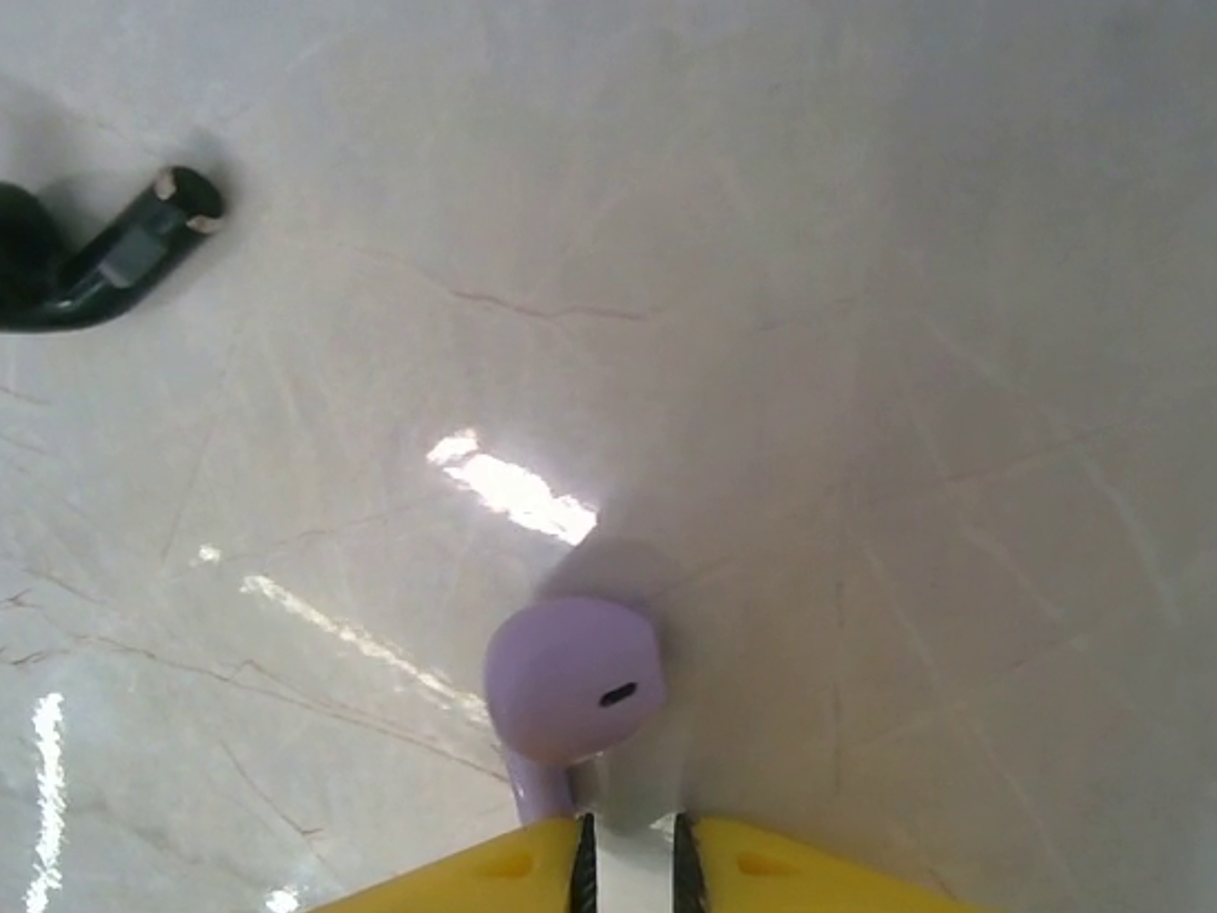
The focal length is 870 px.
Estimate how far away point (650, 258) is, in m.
0.067
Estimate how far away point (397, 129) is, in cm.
6.9
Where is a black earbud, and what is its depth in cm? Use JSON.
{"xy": [54, 249], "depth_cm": 8.1}
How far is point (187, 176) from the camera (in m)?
0.075
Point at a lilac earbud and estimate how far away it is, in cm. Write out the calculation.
Pixel: (568, 685)
Endpoints: (490, 719), (667, 688)
Apparent size = sqrt((667 - 490)**2 + (719 - 688)**2) = 180 px
Real size ~ 1.7 cm
Distance = focal length * real size / apparent size = 870 * 1.7 / 180 = 8.2 cm
